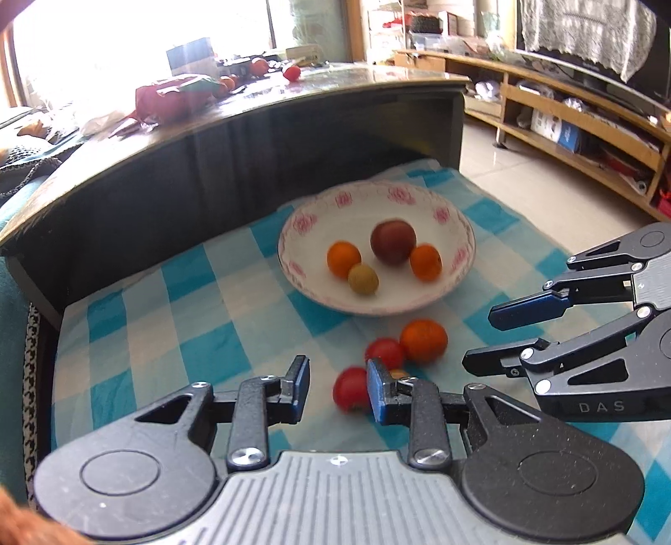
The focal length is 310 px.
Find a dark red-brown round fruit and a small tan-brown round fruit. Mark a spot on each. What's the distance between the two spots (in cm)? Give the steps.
Dark red-brown round fruit: at (392, 239), depth ~ 25.7 cm
Small tan-brown round fruit: at (362, 278), depth ~ 24.7 cm
Offset in the image plane ~ 4.3 cm
Depth offset = 25.7 - 24.7 = 1.0 cm
Distance = sqrt(offset in the image plane**2 + depth offset**2) = sqrt(4.3**2 + 1.0**2) = 4.4 cm
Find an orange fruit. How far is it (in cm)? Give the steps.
Location: (422, 337)
Edge pixels: (414, 320), (435, 359)
Size in pixels = sqrt((435 - 414)**2 + (359 - 320)**2) = 44 px
Physical size ~ 3.1 cm
Distance from the camera = focal length * physical size / size in pixels = 310 * 3.1 / 44 = 21.8 cm
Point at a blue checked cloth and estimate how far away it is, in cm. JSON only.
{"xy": [217, 315], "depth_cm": 26.7}
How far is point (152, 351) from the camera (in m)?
0.243
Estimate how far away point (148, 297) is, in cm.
28.3
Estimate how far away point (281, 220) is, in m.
0.329
